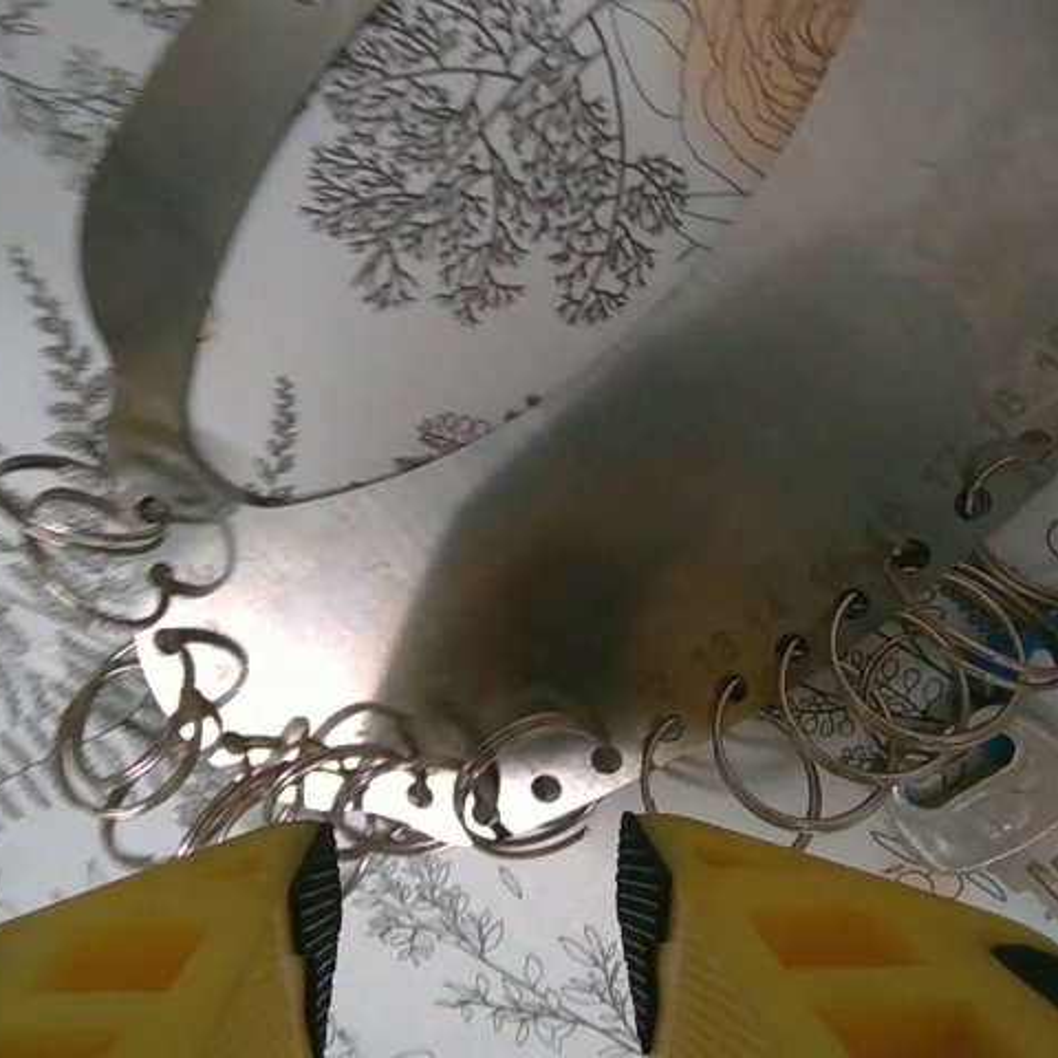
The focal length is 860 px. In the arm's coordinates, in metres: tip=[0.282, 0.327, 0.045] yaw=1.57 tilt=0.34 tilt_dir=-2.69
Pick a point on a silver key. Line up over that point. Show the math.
Silver key: at (1012, 825)
Spot straight below the gripper: (507, 748)
Error right in the image ~ 0.069 m
Error up in the image ~ -0.009 m
Image right, in the arm's axes = (cos(yaw), sin(yaw)) = (cos(1.57), sin(1.57)) = (0.001, 1.000)
Image up, in the arm's axes = (-sin(yaw), cos(yaw)) = (-1.000, 0.001)
Move = error right * image right + error up * image up = 0.069 * (0.001, 1.000) + (-0.009) * (-1.000, 0.001) = (0.009, 0.069) m
New position = tip + move = (0.282, 0.327) + (0.009, 0.069) = (0.291, 0.396) m
Distance to move = sqrt(0.009**2 + 0.069**2) = 0.070 m
Lined up already (within 0.02 m)? 0.070 >= 0.02, so no
